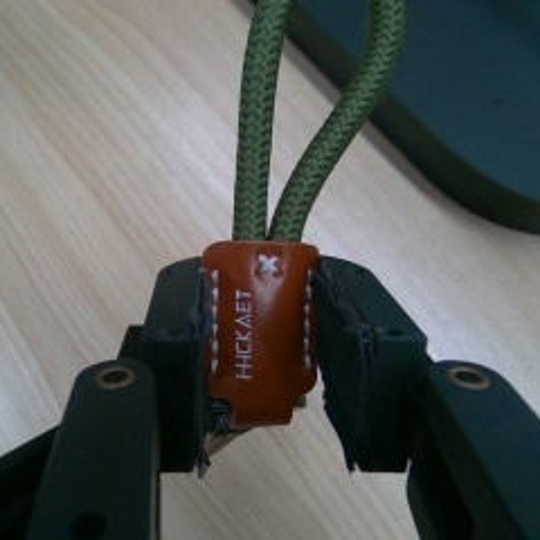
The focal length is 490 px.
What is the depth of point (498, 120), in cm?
22.6
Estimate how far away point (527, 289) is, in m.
0.206
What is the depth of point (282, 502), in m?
0.197
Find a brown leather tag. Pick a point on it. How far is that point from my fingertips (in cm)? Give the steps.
Where the fingertips would meet: at (258, 298), depth ≈ 11.2 cm
Brown leather tag: at (262, 365), depth ≈ 9.5 cm
Ahead = object depth - fingertip depth = 9.5 - 11.2 = -1.7 cm
Right of the fingertips ≈ -0.1 cm
Down from the fingertips ≈ 1.2 cm
Straight-line distance = sqrt(ahead^2 + right^2 + down^2) = sqrt((-1.7)^2 + (-0.1)^2 + 1.2^2) = 2.1 cm
